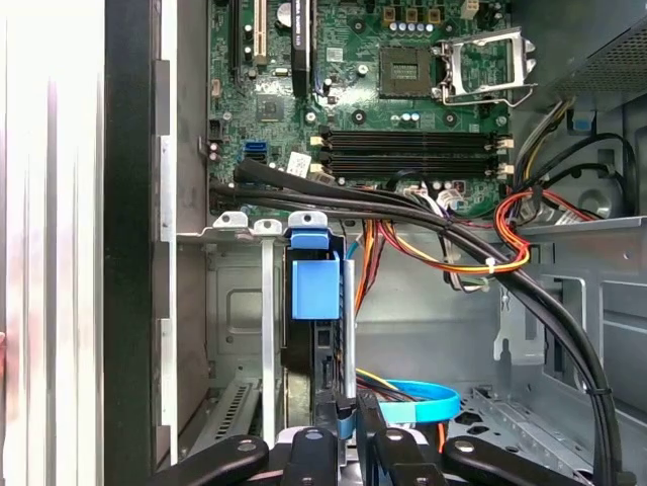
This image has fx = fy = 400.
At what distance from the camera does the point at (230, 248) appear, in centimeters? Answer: Approx. 32.9 cm.
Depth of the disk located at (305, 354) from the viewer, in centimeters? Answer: Approx. 18.2 cm.
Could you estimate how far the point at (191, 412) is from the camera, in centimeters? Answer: Approx. 25.4 cm.
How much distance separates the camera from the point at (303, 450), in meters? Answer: Approx. 0.105 m.
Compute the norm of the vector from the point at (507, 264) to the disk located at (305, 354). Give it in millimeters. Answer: Approx. 137 mm.
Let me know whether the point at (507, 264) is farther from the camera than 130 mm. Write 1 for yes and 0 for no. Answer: 1
